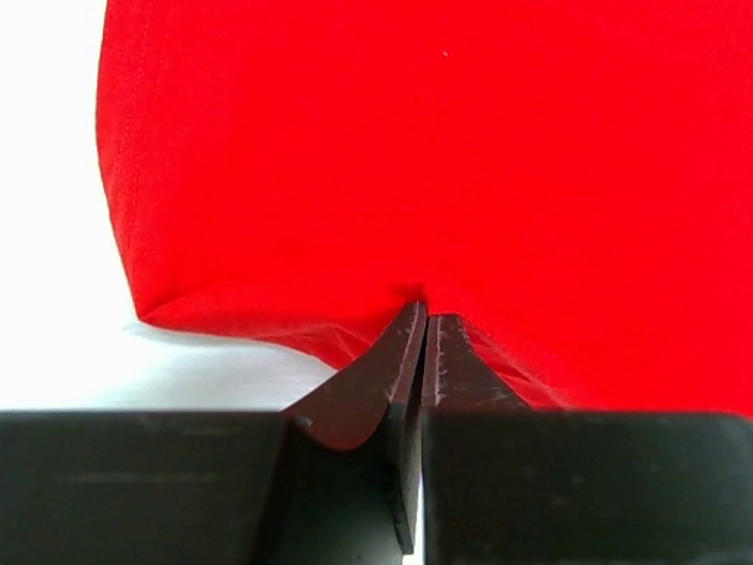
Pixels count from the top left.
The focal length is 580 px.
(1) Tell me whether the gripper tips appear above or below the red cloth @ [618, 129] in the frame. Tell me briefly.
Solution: The gripper tips appear below the red cloth @ [618, 129] in the frame.
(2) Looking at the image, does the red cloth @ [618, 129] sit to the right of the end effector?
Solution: yes
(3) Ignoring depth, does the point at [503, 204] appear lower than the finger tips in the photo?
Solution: No.
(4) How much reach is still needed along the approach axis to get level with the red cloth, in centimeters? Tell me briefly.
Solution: Around 13.4cm to go.
